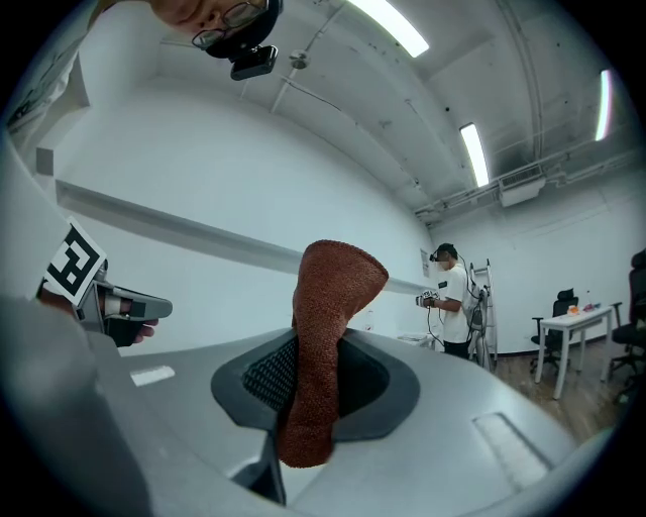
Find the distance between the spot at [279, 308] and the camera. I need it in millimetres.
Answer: 1093 millimetres
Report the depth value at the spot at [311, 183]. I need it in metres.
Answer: 1.423 metres
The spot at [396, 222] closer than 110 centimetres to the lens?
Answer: no
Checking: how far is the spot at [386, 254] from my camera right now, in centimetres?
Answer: 185.4 centimetres
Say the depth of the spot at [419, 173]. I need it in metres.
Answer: 2.173 metres
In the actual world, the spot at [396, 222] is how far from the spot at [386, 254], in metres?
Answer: 0.736 metres
